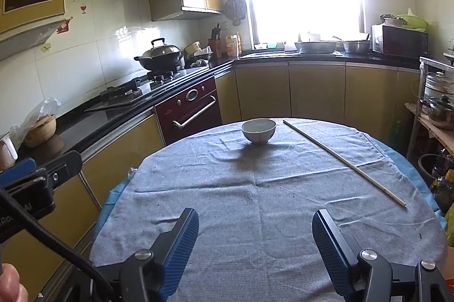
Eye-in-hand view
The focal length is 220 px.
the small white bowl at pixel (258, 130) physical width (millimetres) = 106
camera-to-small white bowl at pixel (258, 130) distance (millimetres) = 718
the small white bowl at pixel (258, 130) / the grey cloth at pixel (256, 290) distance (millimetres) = 514
